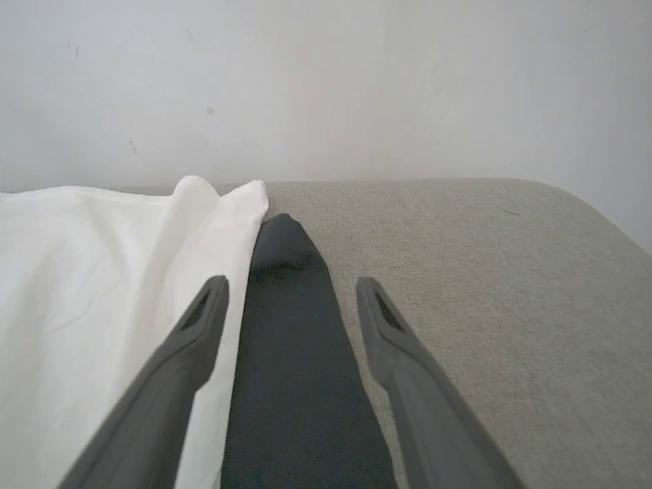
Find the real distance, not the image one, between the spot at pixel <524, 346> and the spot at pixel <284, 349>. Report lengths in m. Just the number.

0.141

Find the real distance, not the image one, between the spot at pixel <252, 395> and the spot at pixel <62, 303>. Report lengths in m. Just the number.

0.148

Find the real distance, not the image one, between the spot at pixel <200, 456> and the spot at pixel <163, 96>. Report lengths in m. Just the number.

0.428

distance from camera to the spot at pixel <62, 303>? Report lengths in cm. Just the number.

20.6

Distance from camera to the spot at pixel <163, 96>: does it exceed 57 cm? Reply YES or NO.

NO

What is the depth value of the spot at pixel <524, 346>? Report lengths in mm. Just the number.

207

